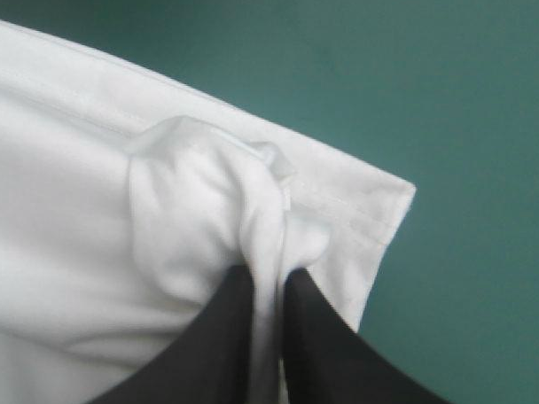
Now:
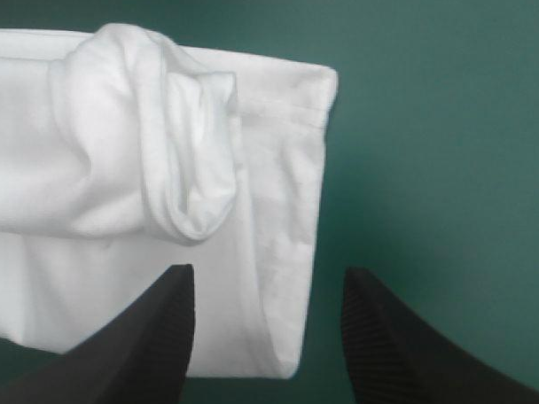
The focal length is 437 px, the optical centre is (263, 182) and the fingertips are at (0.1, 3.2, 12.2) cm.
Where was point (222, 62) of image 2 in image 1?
[293, 145]
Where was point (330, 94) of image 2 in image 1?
[404, 211]
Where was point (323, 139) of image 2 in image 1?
[382, 257]
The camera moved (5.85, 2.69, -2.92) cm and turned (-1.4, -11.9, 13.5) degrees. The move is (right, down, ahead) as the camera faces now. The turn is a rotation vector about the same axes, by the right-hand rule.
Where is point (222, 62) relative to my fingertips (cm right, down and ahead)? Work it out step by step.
In image 1: (293, 145)
Lens distortion: small
With the camera's turn undone = (293, 145) rotated by (1.4, 11.9, -13.5) degrees = (375, 116)
Disparity in x = 375 - 222 = 153 px
Pixels from centre = 375 - 263 = 112 px
Depth = (focal length · move right - pixels from centre · move ahead) / disparity = (437 · 5.85 - 112 · (-2.92)) / 153 = (2556.45 - (-327.04)) / 153 = 2883.49 / 153 = 18.8 cm
Right of the camera = (x - centre x) · depth / focal length = (222 - 263) · 18.8 / 437 = -1.8 cm
Down from the camera = (y - centre y) · depth / focal length = (62 - 182) · 18.8 / 437 = -5.2 cm
Offset = (right, down, depth) - fingertips = (-1.8, -5.2, 18.8) - (0.1, 3.2, 12.2) = (-1.9, -8.4, 6.6) cm
If I closed now, would that point be between the fingertips? no
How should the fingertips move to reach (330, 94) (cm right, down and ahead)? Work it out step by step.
In image 1: (404, 211)
Lens distortion: small
With the camera's turn undone = (404, 211) rotated by (1.4, 11.9, -13.5) degrees = (514, 154)
Disparity in x = 514 - 330 = 184 px
Pixels from centre = 514 - 263 = 251 px
Depth = (focal length · move right - pixels from centre · move ahead) / disparity = (437 · 5.85 - 251 · (-2.92)) / 184 = (2556.45 - (-732.92)) / 184 = 3289.37 / 184 = 17.9 cm
Right of the camera = (x - centre x) · depth / focal length = (330 - 263) · 17.9 / 437 = 2.7 cm
Down from the camera = (y - centre y) · depth / focal length = (94 - 182) · 17.9 / 437 = -3.6 cm
Offset = (right, down, depth) - fingertips = (2.7, -3.6, 17.9) - (0.1, 3.2, 12.2) = (2.6, -6.8, 5.7) cm
If I closed now, would that point be between the fingertips? no
